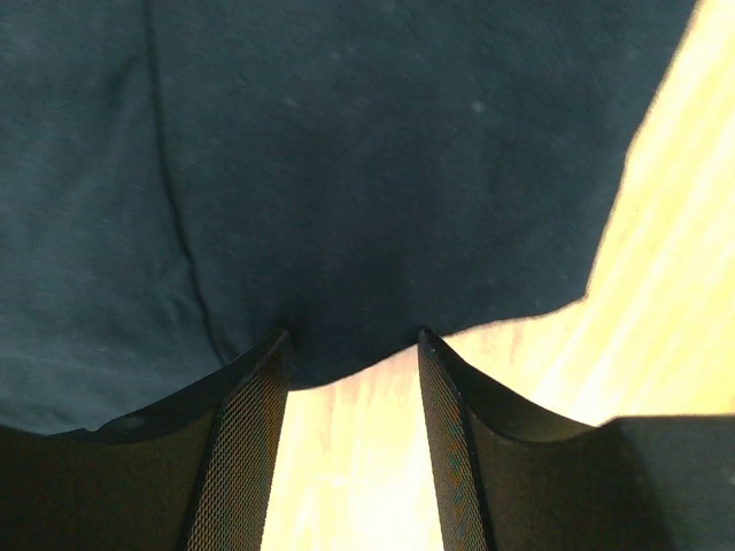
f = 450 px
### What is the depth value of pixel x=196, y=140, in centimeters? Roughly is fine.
12 cm

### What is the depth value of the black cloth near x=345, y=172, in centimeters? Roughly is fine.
12 cm

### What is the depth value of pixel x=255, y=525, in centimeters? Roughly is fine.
10 cm

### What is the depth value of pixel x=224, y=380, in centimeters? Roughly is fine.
10 cm

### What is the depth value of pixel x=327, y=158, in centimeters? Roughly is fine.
12 cm

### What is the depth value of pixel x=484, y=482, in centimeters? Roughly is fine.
6 cm

